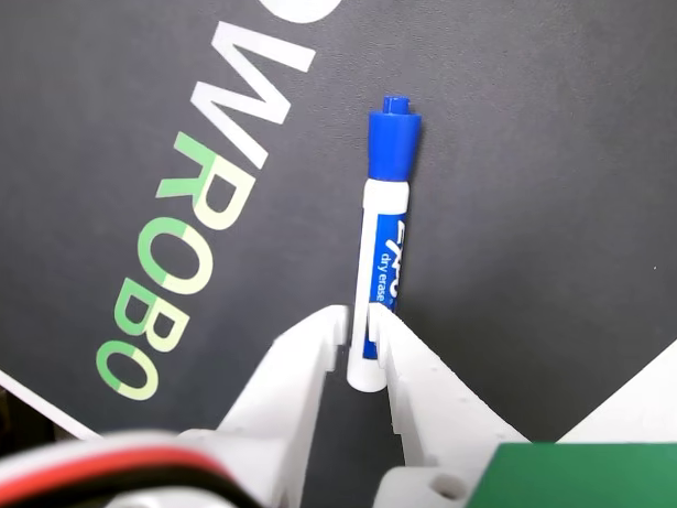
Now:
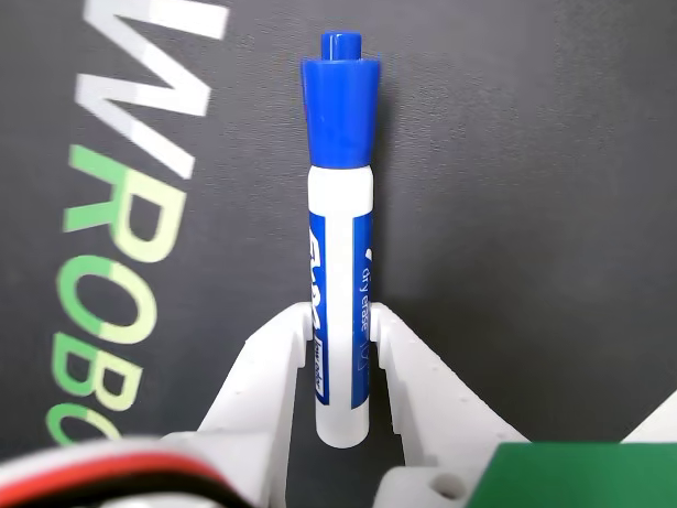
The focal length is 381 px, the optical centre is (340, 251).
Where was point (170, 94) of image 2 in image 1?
[261, 105]
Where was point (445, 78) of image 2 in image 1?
[464, 121]
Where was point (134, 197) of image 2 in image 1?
[216, 177]
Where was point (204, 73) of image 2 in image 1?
[289, 94]
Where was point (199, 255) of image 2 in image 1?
[258, 229]
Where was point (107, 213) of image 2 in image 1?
[192, 186]
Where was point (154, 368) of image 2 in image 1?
[200, 318]
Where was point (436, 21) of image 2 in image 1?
[463, 80]
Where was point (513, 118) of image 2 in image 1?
[511, 156]
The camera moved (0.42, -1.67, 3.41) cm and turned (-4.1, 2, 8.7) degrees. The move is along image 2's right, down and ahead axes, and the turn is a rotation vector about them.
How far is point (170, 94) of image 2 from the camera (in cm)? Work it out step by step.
Match in image 1: (261, 105)
Lens distortion: small
Without the rotation = (261, 105) rotated by (4.1, -2, -8.7) degrees = (220, 87)
Disparity in x = 220 - 170 = 50 px
Pixels from centre = 220 - 340 = -120 px
Depth = (focal length * move right - pixels from centre * move ahead) / disparity = (381 * 0.42 - (-120) * 3.41) / 50 = (160.02 - (-409.2)) / 50 = 569.22 / 50 = 11.4 cm
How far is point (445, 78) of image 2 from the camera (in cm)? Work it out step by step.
Match in image 1: (464, 121)
Lens distortion: small
Without the rotation = (464, 121) rotated by (4.1, -2, -8.7) degrees = (429, 74)
Disparity in x = 429 - 445 = -16 px
Pixels from centre = 429 - 340 = 89 px
Depth = (focal length * move right - pixels from centre * move ahead) / disparity = (381 * 0.42 - 89 * 3.41) / (-16) = (160.02 - 303.49) / (-16) = -143.47 / (-16) = 9.0 cm
